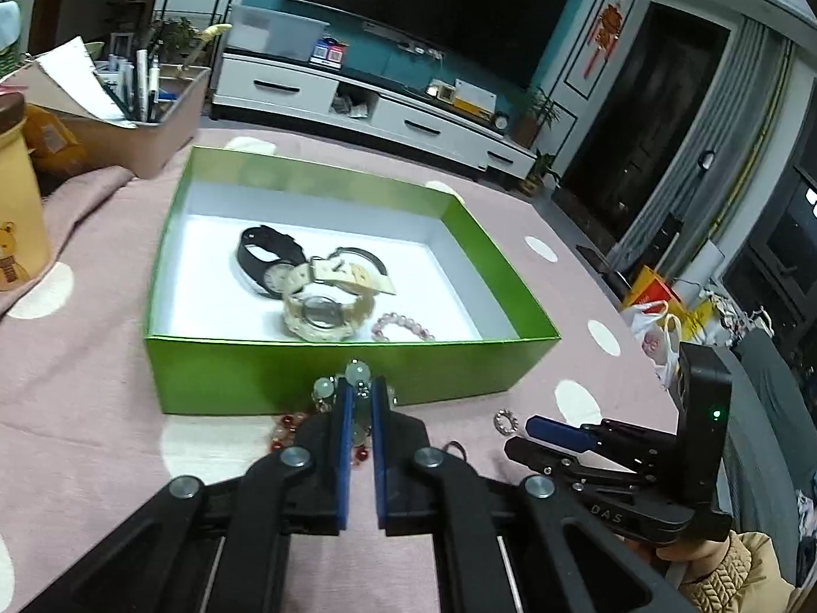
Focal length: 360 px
- Say which is nearer to the lens: the green box or the black watch near (x=270, y=275).
= green box
- need distance the green box near (x=202, y=377) to the cream-strapped watch near (x=315, y=316)
Give it in cm.
= 10.6
- Determine the physical width of the cream-strapped watch near (x=315, y=316). Give it in cm.
= 6.6
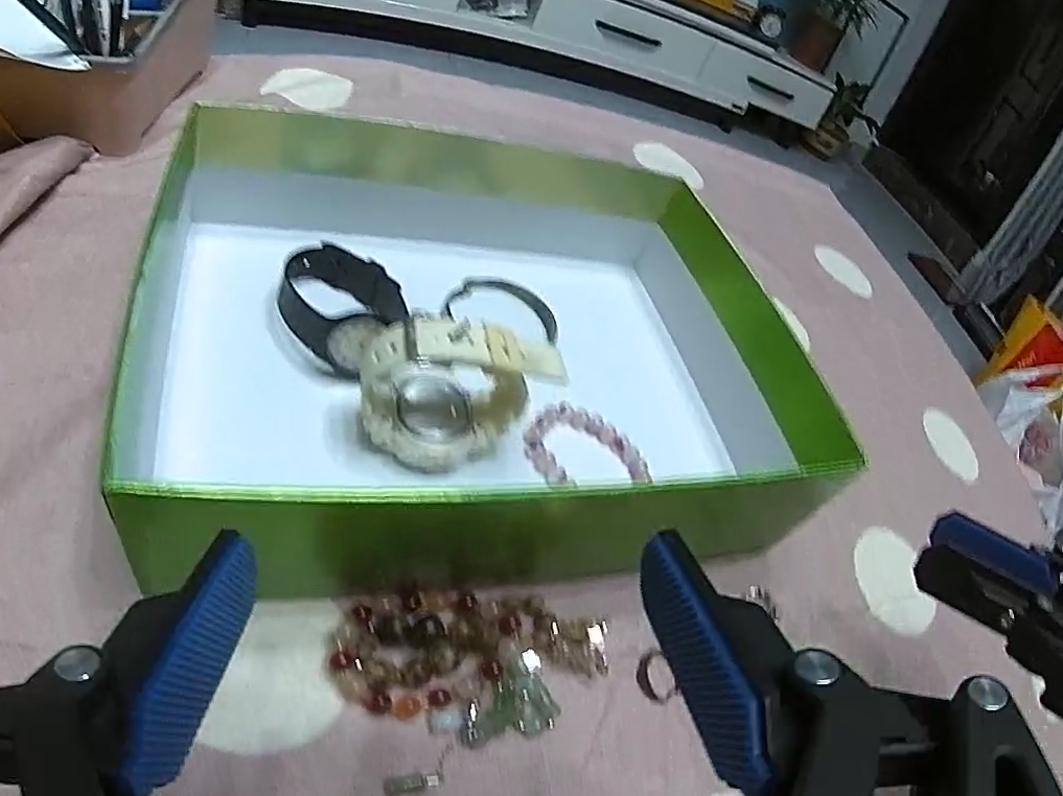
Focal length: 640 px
- Say which is nearer to the lens: the green box or the cream-strapped watch near (x=419, y=411).
= green box
- need distance the cream-strapped watch near (x=419, y=411) to the black watch near (x=338, y=341)
Give it in cm.
= 4.4
